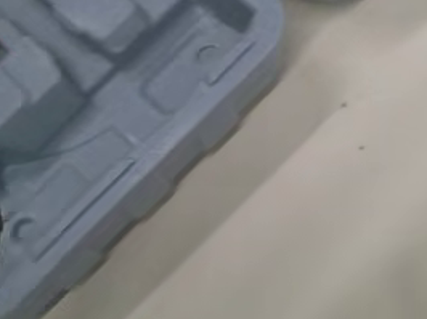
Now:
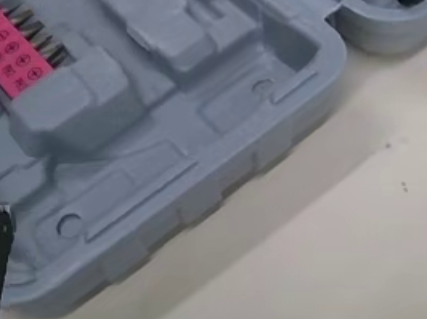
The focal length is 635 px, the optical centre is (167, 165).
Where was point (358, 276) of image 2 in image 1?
[319, 255]
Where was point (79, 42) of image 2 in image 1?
[9, 30]
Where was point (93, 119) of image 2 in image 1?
[30, 119]
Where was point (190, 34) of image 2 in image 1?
[119, 10]
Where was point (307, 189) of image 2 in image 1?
[260, 166]
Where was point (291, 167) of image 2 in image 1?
[242, 143]
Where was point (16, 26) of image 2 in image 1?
out of view
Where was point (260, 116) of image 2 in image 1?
[199, 97]
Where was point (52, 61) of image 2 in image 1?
out of view
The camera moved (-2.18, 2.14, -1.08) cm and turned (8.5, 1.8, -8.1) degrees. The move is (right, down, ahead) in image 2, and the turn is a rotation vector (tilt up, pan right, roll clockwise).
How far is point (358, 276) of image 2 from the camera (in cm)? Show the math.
Same point in image 1: (319, 255)
Lens distortion: small
With the camera's turn undone = (319, 255) rotated by (-8.5, -1.8, 8.1) degrees = (282, 373)
Shift in y = 373 − 276 = 97 px
Pixels from centre = 373 − 165 = 208 px
Depth = (focal length × move down − pixels from centre × move ahead) / shift = (635 × 2.14 − 208 × (-1.08)) / 97 = (1358.9 − (-224.64)) / 97 = 1583.54 / 97 = 16.3 cm
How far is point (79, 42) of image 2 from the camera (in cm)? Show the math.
Same point in image 1: (9, 30)
Lens distortion: small
With the camera's turn undone = (9, 30) rotated by (-8.5, -1.8, 8.1) degrees = (5, 103)
Shift in x = 5 − 79 = -74 px
Pixels from centre = 5 − 167 = -162 px
Depth = (focal length × move right − pixels from centre × move ahead) / shift = (635 × (-2.18) − (-162) × (-1.08)) / (-74) = (-1384.3 − 174.96) / (-74) = -1559.26 / (-74) = 21.1 cm
